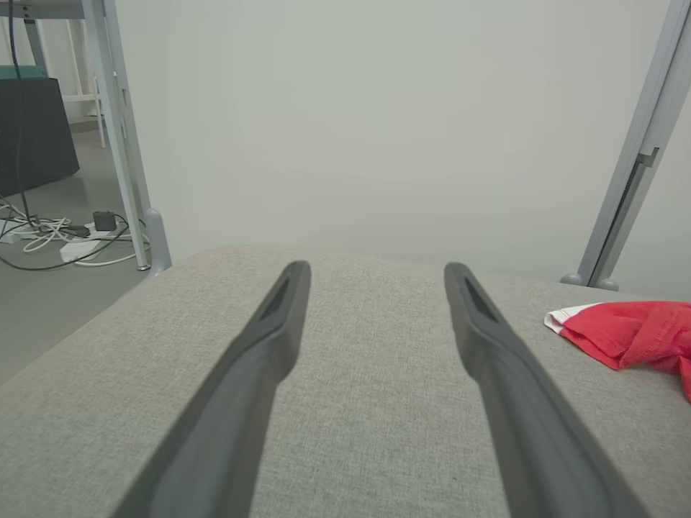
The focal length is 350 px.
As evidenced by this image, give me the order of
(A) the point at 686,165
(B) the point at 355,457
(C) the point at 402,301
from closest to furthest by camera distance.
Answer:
(B) the point at 355,457, (C) the point at 402,301, (A) the point at 686,165

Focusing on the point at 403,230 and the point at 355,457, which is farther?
the point at 403,230

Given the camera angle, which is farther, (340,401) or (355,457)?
(340,401)

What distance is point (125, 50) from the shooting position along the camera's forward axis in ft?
2.342

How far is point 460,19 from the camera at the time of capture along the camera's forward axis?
525 millimetres

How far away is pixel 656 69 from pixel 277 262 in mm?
638

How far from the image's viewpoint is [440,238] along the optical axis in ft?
2.295

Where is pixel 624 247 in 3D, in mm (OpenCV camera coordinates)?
(527, -21, 600)

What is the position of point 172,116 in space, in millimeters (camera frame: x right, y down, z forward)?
(-351, -293, 751)

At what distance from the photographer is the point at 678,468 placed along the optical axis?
18.5 centimetres

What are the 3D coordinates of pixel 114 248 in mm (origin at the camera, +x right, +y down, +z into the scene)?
(-731, -34, 1206)

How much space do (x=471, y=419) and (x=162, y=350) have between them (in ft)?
0.781

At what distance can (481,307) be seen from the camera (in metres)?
0.084

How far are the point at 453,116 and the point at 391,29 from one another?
17.4 cm

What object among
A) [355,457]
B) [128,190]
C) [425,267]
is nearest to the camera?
[355,457]

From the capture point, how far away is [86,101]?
8.942 ft

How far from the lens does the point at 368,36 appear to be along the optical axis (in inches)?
22.72

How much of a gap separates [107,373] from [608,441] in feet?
1.145

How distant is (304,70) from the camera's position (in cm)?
63.4

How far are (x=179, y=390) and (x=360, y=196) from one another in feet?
1.712

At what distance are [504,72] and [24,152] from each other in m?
1.849

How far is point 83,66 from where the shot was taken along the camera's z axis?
105.25 inches

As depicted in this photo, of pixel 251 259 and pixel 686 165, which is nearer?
pixel 251 259
